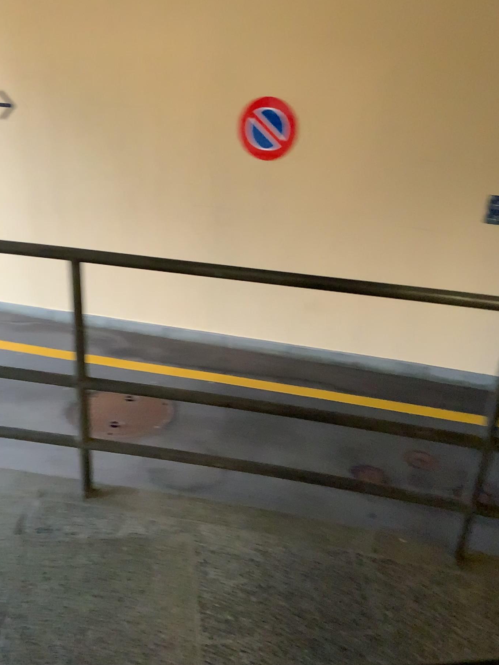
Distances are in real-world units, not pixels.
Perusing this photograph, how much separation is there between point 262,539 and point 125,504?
0.52 meters

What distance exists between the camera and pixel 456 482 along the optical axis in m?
3.72

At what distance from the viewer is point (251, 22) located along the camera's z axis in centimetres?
461

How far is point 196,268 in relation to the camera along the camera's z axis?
1789 millimetres

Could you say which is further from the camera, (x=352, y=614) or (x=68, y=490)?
(x=68, y=490)

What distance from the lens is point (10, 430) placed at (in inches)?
71.3

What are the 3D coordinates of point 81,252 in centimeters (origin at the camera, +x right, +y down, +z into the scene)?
(-52, -25, 179)

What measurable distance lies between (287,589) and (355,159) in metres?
3.77

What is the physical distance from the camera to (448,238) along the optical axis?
4.87 metres

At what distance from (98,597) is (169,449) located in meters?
0.49

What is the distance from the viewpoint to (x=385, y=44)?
14.4 feet

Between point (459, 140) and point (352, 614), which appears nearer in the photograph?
point (352, 614)

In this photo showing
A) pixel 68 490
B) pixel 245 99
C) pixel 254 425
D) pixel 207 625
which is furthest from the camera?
pixel 245 99

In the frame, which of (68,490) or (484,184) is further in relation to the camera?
(484,184)

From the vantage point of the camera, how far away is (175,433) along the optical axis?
14.4ft

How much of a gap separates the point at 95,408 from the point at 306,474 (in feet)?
9.55

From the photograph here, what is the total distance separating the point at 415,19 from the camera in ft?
14.1

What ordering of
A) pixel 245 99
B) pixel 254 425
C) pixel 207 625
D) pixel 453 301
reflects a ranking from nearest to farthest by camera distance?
1. pixel 453 301
2. pixel 207 625
3. pixel 254 425
4. pixel 245 99

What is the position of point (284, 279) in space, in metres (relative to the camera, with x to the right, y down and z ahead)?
(0.11, -0.16, 1.78)

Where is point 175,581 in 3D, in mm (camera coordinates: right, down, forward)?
(-232, 772, 1802)

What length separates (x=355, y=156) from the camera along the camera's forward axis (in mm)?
4754

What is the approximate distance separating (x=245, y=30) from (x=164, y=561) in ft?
13.8

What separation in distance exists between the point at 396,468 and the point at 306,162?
2.61 metres
